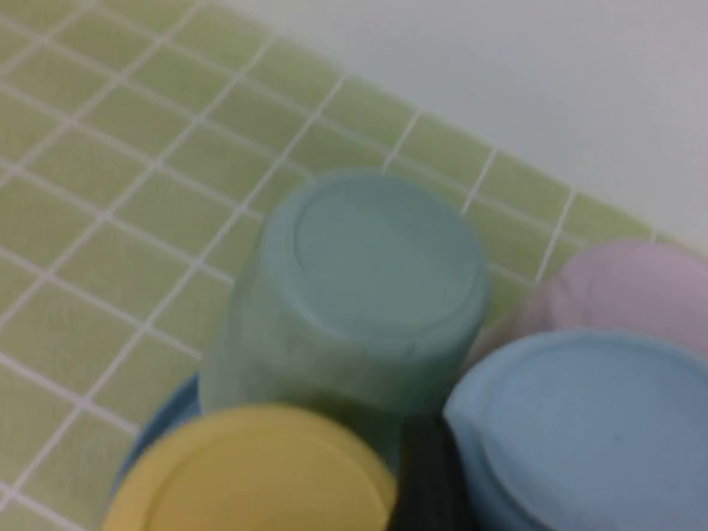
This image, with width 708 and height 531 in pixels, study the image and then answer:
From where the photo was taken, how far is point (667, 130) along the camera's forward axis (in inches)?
13.71

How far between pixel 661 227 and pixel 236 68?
247 mm

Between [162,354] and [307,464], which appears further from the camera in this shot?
[162,354]

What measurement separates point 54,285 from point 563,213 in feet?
0.863

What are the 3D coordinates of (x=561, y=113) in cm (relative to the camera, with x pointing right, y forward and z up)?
(10.4, 37.1, 7.7)

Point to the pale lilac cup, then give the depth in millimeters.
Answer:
[633,291], 192 millimeters

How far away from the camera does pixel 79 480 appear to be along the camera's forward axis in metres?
0.273

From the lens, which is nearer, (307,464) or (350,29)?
(307,464)

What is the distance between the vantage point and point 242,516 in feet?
0.454

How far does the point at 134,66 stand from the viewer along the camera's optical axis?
393 millimetres

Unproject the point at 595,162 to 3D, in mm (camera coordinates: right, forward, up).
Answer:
(126, 384, 54)

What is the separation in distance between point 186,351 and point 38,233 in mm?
87

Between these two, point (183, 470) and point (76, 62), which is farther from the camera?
point (76, 62)

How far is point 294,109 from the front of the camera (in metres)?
0.405

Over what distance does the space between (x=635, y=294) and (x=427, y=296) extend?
0.056 metres

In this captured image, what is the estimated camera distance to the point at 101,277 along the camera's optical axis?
1.048 ft

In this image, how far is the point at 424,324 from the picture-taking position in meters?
0.175

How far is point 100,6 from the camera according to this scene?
0.411m
